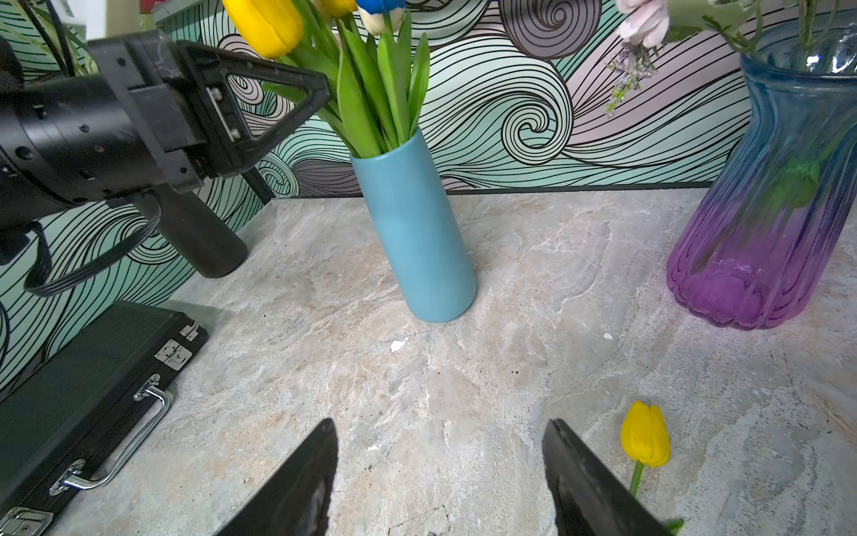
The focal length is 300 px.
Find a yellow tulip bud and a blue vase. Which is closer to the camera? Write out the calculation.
Yellow tulip bud: at (269, 23), depth ≈ 17.7 cm
Blue vase: at (397, 177), depth ≈ 27.0 cm
Compare the depths: 17.7 < 27.0
Closer to the camera: yellow tulip bud
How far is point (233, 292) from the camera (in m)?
0.58
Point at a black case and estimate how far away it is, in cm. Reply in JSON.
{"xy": [87, 400], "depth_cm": 38.5}
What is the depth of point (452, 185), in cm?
63.1
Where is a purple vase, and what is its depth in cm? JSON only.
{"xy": [754, 248], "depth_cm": 25.1}
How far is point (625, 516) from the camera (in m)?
0.06
